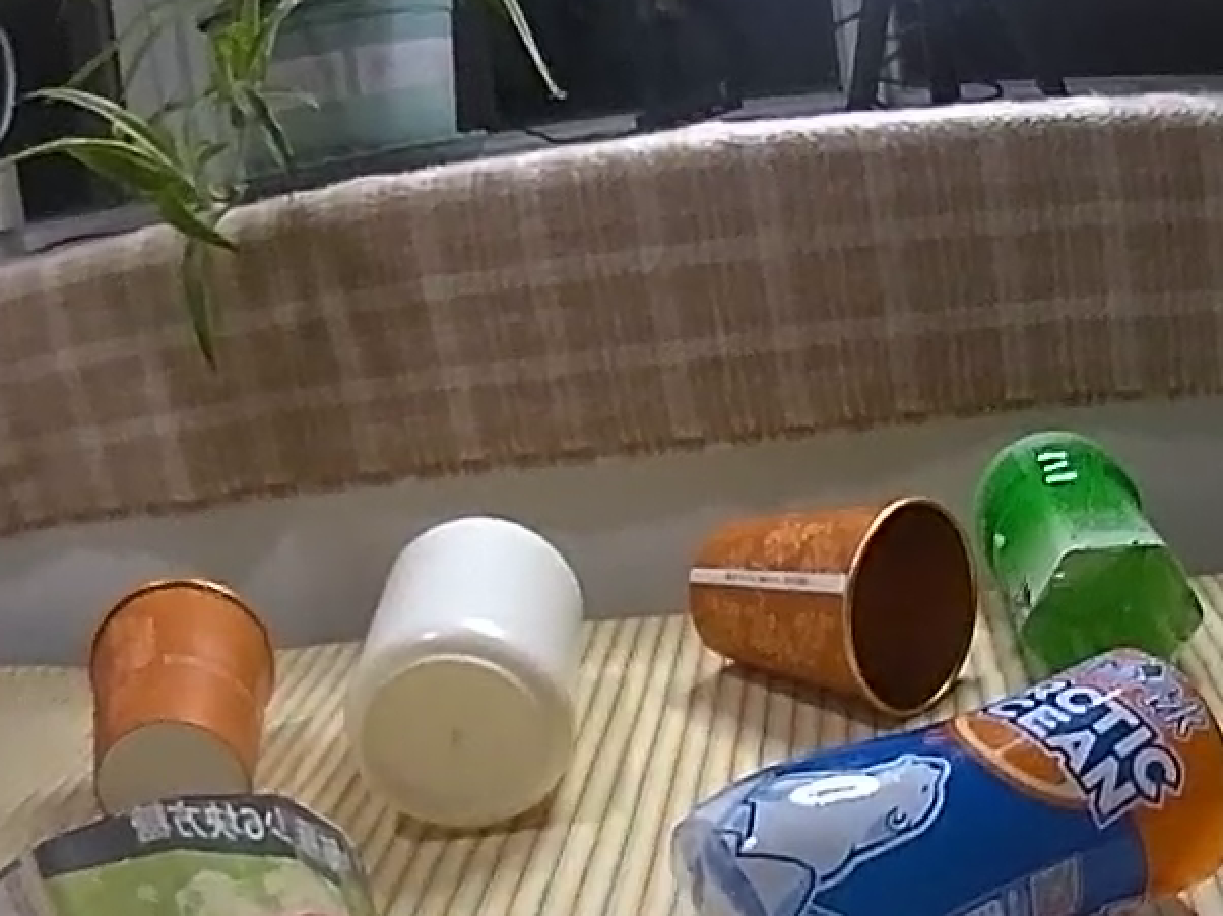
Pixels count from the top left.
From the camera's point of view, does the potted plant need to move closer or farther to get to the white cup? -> closer
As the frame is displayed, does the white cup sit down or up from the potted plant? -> down
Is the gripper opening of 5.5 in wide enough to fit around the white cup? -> yes
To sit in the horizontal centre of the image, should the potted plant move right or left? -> right
